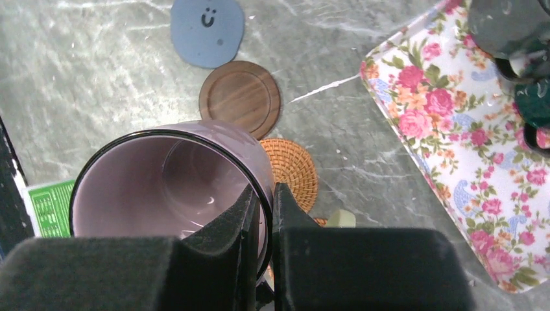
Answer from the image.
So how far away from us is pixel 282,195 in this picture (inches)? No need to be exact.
5 inches
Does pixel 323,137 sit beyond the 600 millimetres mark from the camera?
Nope
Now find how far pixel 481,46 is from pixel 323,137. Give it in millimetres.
182 millimetres
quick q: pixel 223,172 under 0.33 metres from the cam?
Yep
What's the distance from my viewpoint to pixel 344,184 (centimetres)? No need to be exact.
31 centimetres
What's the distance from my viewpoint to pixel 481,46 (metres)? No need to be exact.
0.28 metres
